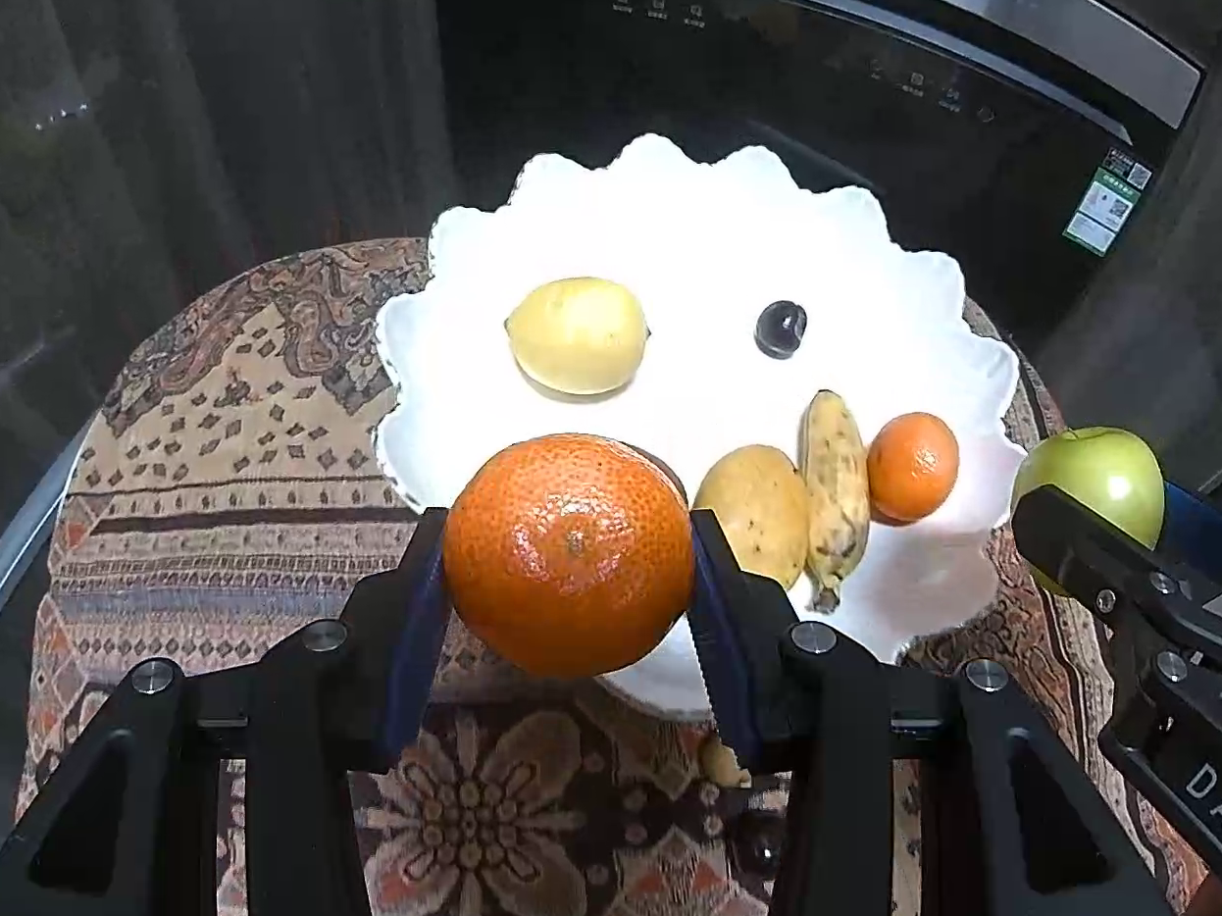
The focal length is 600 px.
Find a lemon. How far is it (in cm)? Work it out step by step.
Location: (575, 335)
Opposite edges: (510, 349), (647, 326)
Apparent size = √((647 - 510)² + (349 - 326)²) = 139 px
True size ≈ 6.1 cm
Distance = focal length · true size / apparent size = 600 · 6.1 / 139 = 26.3 cm
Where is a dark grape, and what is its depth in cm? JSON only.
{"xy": [780, 327], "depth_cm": 29.2}
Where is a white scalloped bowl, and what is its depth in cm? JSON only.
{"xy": [889, 282], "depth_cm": 28.8}
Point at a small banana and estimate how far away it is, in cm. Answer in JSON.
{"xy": [834, 488], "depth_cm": 23.2}
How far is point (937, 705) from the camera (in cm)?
6.1
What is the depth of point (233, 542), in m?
0.242
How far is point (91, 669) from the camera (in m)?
0.191
